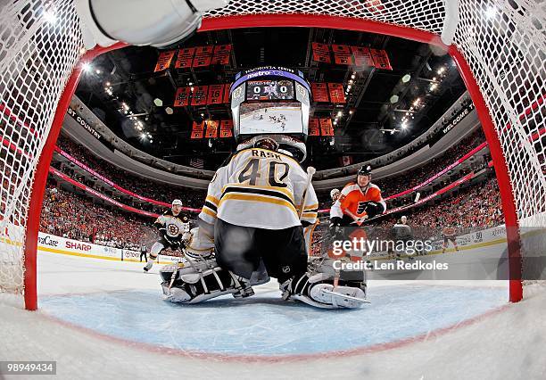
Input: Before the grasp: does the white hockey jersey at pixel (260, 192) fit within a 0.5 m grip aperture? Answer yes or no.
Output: No
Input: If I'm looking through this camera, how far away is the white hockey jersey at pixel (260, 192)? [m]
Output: 2.99 m
